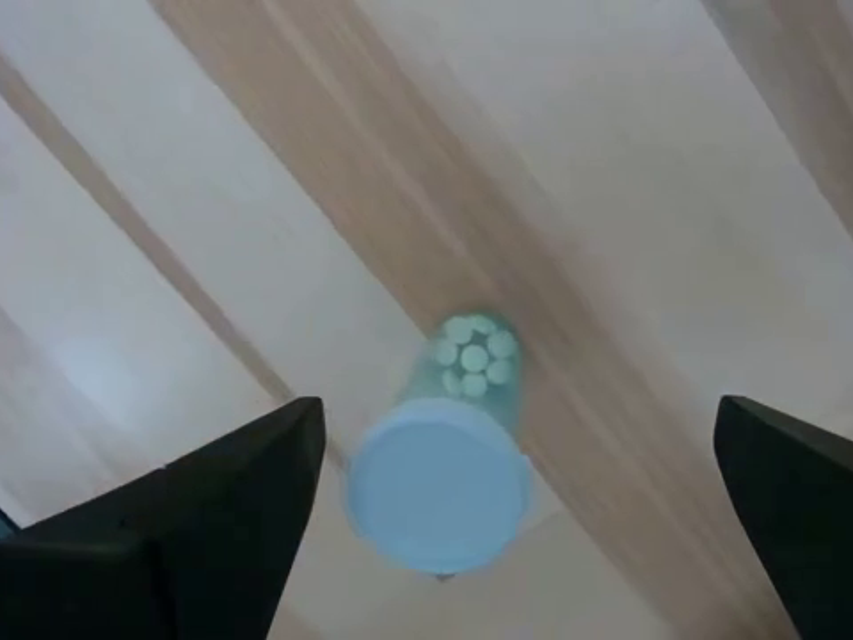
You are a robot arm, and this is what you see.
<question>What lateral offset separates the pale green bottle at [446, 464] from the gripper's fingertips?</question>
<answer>13 mm left.</answer>
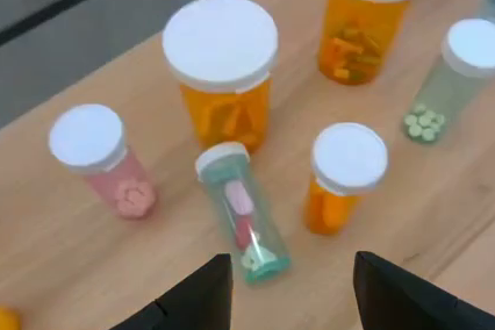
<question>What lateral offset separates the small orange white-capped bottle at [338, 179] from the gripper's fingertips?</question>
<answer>17 mm right.</answer>
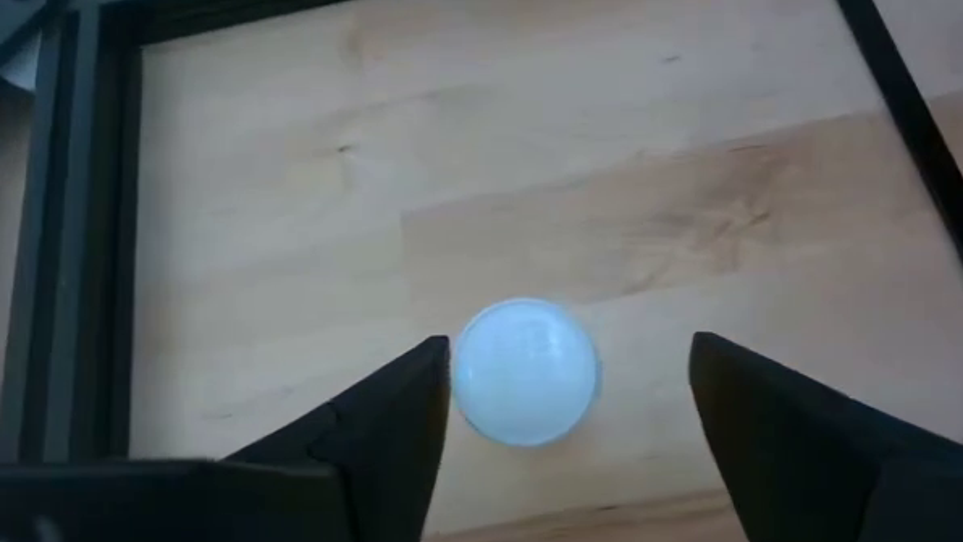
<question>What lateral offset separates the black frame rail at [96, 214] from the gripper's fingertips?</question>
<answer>147 mm left.</answer>
